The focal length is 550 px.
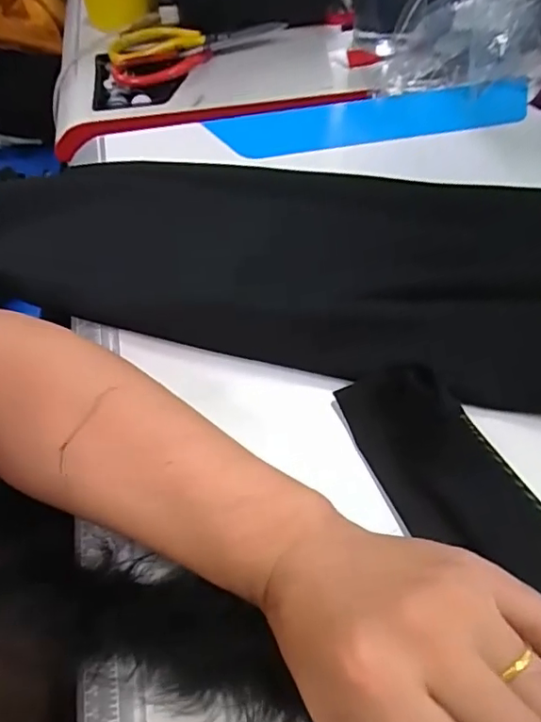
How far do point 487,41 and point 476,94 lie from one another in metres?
0.043

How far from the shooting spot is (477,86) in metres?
0.533

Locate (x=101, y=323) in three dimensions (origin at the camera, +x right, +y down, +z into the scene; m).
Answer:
(-0.119, -0.025, 0.391)

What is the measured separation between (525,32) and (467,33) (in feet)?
0.178

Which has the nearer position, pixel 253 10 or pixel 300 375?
pixel 300 375

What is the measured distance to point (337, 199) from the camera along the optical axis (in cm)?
44.6

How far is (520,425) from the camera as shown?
1.095 feet

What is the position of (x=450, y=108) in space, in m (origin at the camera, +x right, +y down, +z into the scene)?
(0.175, -0.243, 0.553)

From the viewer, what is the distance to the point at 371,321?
1.127 ft

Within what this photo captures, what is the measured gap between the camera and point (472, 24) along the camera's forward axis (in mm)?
517

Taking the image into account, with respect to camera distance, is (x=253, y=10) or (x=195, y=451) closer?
(x=195, y=451)

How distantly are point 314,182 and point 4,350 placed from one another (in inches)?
10.93

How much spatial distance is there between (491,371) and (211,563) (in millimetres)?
233

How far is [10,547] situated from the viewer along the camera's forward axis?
0.593 metres

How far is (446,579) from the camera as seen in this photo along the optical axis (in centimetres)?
19.6

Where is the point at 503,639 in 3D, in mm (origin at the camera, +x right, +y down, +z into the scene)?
(81, 97, 185)

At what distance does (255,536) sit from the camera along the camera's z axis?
24.1 centimetres

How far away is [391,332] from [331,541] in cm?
15.0

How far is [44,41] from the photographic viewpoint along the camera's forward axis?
106.1cm

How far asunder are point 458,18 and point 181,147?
0.277 metres

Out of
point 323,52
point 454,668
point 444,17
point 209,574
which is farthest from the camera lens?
point 323,52

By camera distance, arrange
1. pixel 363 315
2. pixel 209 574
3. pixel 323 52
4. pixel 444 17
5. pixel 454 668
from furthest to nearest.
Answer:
pixel 323 52 > pixel 444 17 > pixel 363 315 > pixel 209 574 > pixel 454 668

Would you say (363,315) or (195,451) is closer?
(195,451)
